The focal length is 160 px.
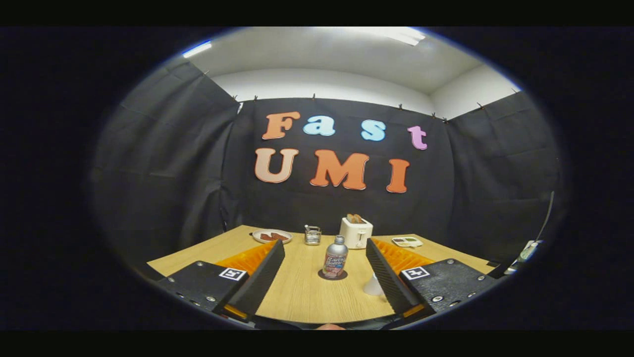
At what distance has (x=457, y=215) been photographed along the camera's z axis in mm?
906

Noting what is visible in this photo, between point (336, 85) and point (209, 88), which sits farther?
point (336, 85)

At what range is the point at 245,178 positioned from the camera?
1.125m

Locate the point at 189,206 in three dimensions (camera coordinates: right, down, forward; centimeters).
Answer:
(-90.3, 16.5, 84.3)

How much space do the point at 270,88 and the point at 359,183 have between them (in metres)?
1.293

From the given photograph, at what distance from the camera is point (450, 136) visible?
3.261 feet

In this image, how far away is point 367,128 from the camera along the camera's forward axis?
1.079m

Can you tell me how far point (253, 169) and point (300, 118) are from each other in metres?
0.560

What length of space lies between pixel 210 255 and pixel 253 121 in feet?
3.652

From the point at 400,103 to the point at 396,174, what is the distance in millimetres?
872

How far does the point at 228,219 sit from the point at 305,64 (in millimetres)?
1827

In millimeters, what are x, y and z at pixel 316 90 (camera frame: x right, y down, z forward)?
(-39, -986, 1243)

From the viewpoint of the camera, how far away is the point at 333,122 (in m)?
1.097

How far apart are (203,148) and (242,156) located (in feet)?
1.072

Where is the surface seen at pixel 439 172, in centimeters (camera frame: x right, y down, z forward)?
(91.2, -10.9, 101.4)

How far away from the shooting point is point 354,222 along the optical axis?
0.809m

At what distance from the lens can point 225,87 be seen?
1253mm

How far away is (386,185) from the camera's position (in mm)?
1051

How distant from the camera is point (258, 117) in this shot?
1.121 metres
